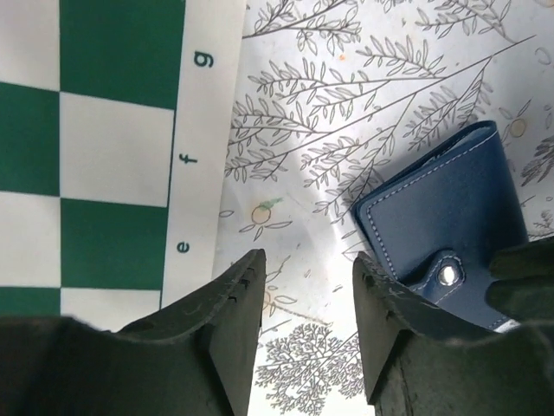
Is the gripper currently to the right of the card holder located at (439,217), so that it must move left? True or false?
false

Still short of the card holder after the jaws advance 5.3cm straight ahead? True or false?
false

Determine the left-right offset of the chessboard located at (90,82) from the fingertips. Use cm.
left: 7.4cm

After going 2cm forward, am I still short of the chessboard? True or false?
true

